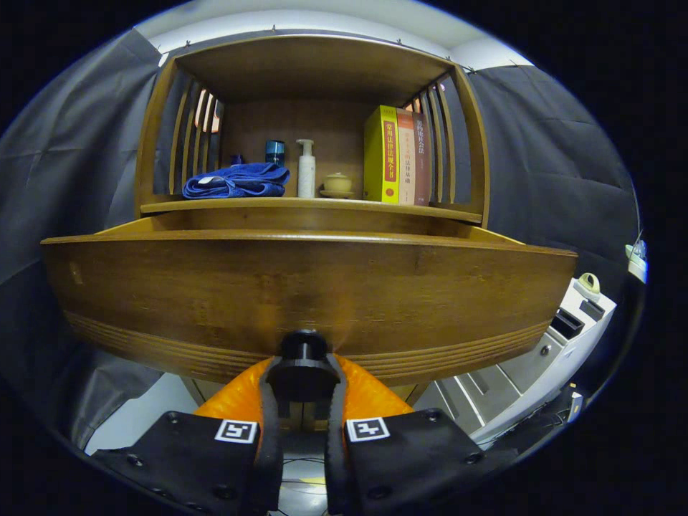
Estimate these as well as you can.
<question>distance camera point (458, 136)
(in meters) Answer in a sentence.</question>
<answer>I'd estimate 1.027 m.</answer>
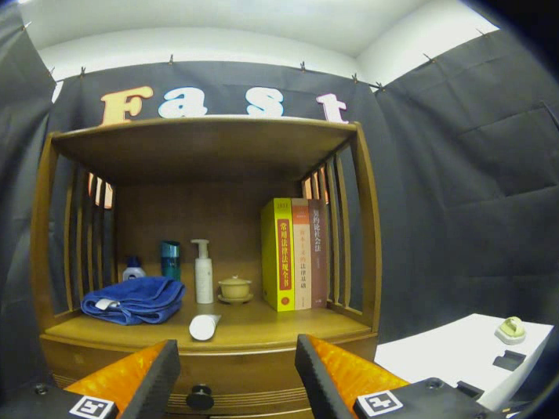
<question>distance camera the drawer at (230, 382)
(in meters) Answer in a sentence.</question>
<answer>I'd estimate 0.281 m.</answer>
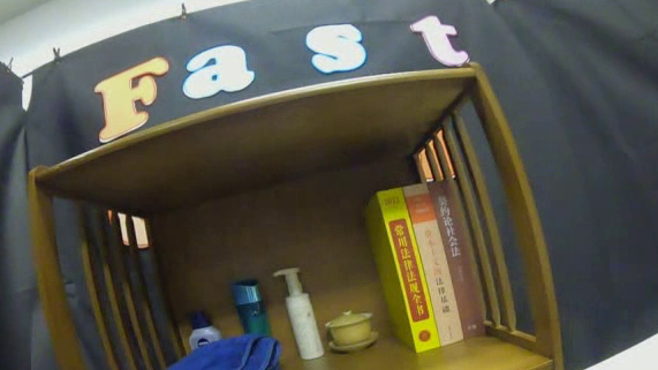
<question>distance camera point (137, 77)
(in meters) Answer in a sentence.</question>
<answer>I'd estimate 1.414 m.</answer>
